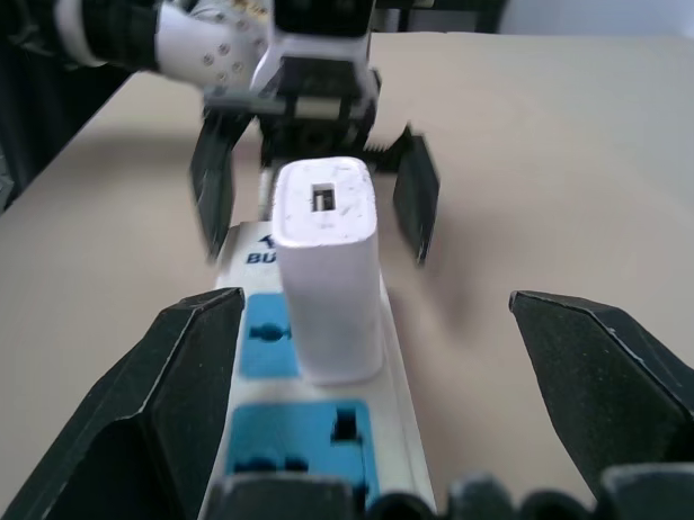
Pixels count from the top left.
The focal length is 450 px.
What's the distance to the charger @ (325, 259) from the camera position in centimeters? 10.0
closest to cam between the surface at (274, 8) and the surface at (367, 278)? surface at (367, 278)
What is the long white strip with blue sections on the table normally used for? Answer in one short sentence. It is used to supply electricity to several plugged-in devices.
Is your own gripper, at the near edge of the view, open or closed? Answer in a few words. It is open.
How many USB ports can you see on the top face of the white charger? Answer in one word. One
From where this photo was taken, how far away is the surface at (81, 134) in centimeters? 32.1
